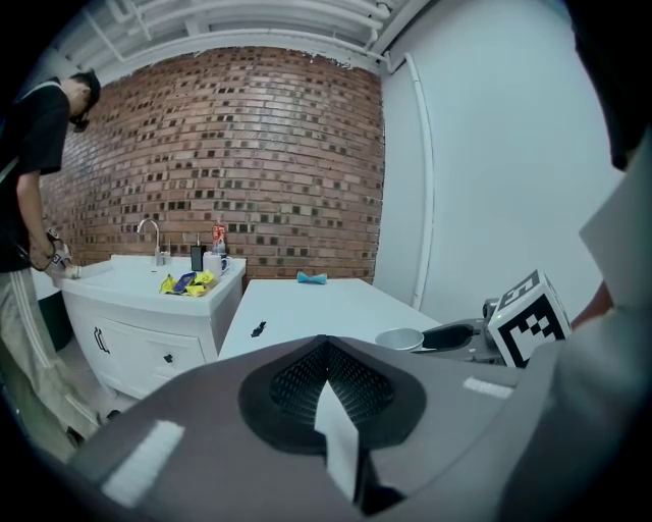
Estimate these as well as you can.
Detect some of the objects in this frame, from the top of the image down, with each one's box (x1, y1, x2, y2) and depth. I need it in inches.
black soap dispenser: [191, 233, 206, 272]; 24.6 in
yellow snack bag: [194, 270, 215, 285]; 18.0 in
blue sponge: [297, 271, 327, 284]; 28.0 in
yellow snack bag: [184, 284, 208, 297]; 14.5 in
white bowl: [375, 328, 424, 351]; 9.0 in

